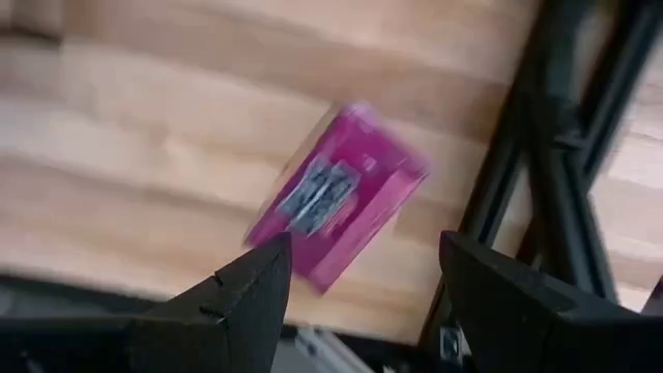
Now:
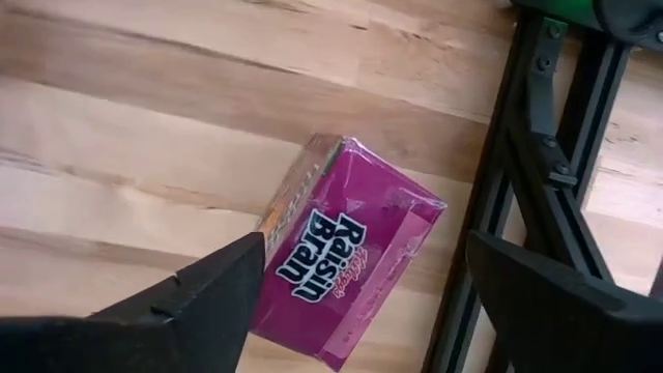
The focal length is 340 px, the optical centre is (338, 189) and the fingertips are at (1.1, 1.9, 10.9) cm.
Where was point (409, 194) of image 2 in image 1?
[397, 158]
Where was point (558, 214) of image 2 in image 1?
[558, 178]
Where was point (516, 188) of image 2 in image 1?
[525, 151]
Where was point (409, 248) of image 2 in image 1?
[392, 203]
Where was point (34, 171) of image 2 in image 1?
[91, 123]
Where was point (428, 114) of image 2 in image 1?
[446, 75]
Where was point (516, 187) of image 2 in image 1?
[525, 150]
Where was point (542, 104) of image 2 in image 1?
[560, 66]
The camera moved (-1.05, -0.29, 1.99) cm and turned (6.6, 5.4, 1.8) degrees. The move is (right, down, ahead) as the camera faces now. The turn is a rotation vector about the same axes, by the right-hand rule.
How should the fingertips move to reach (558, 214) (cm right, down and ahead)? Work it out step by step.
Same point in image 1: (558, 178)
Lens distortion: small
Without the rotation = (558, 178) rotated by (-6.6, -5.4, -1.8) degrees = (516, 211)
Shift in x = 516 - 558 = -42 px
Pixels from centre = 516 - 338 = 178 px
Depth = (focal length * move right - pixels from centre * move ahead) / shift = (340 * (-1.05) - 178 * 1.99) / (-42) = (-357 - 354.22) / (-42) = -711.22 / (-42) = 16.9 cm
Right of the camera: about 11.1 cm
Down from the camera: about 1.3 cm
Offset = (right, down, depth) - fingertips = (11.1, 1.3, 16.9) - (1.1, 1.9, 10.9) = (10.0, -0.6, 6.0) cm
Would closing now pinch that exact spot? no
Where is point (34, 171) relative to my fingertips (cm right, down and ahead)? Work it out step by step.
Same point in image 1: (91, 123)
Lens distortion: small
Without the rotation = (91, 123) rotated by (-6.6, -5.4, -1.8) degrees = (41, 168)
Shift in x = 41 - 34 = 7 px, too small to triangulate
Estimated depth: about 19.5 cm
Right of the camera: about -17.7 cm
Down from the camera: about -1.0 cm
Offset = (right, down, depth) - fingertips = (-17.7, -1.0, 19.5) - (1.1, 1.9, 10.9) = (-18.8, -2.9, 8.6) cm
Would closing now pinch that exact spot? no
